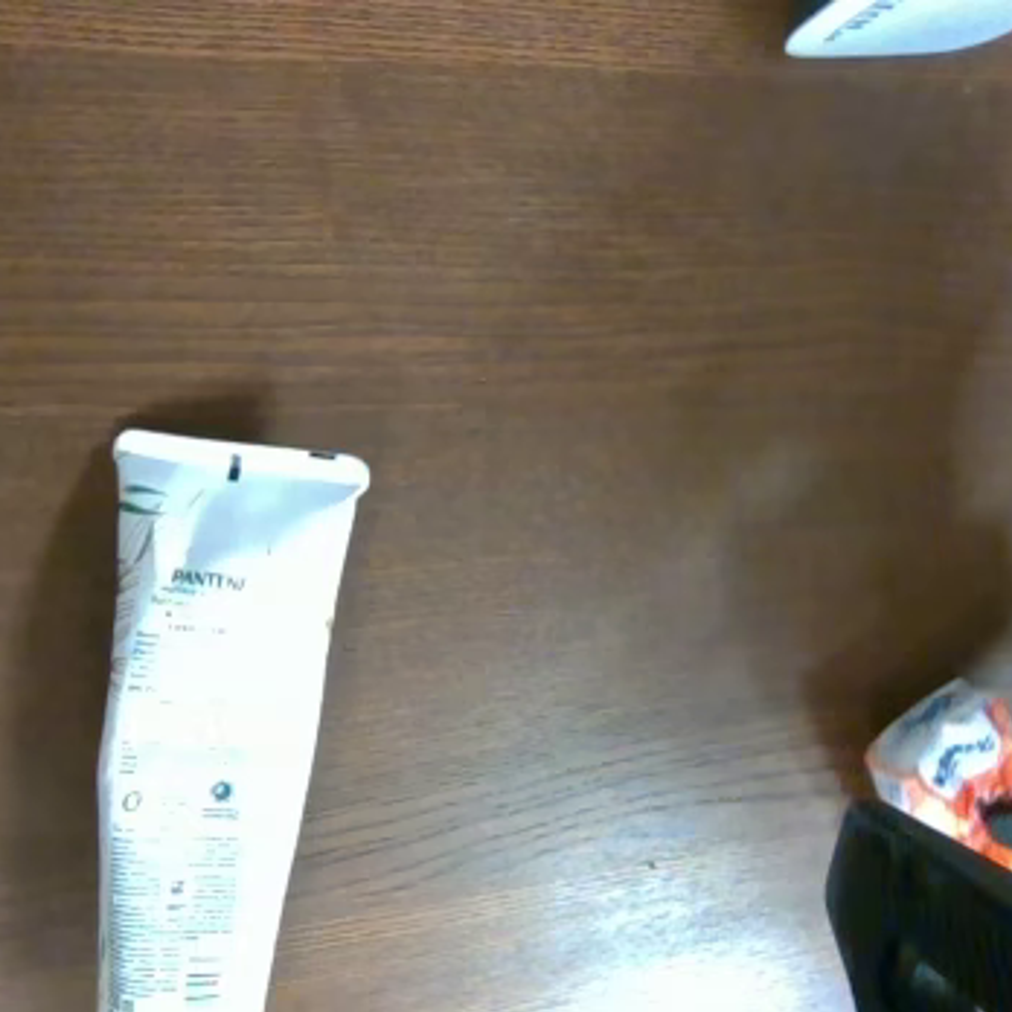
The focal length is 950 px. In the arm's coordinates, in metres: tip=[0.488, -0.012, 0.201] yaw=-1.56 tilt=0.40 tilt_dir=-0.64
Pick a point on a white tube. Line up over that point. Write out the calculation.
White tube: pixel (237, 510)
Where the gripper would land: (209, 560)
Error right in the picture ≈ 0.008 m
Error up in the picture ≈ 0.014 m
Picture right, in the arm's axes = (cos(yaw), sin(yaw)) = (cos(-1.56), sin(-1.56)) = (0.011, -1.000)
Picture up, in the arm's axes = (-sin(yaw), cos(yaw)) = (1.000, 0.011)
Move = error right × picture right + error up × picture up = 0.008 × (0.011, -1.000) + 0.014 × (1.000, 0.011) = (0.014, -0.008) m
Goal = tip + move = (0.488, -0.012) + (0.014, -0.008) = (0.502, -0.020) m
Distance to move = √(0.014² + (-0.008)²) = 0.016 m
Lined up before moving (within 0.02 m)? 0.016 < 0.02, so yes
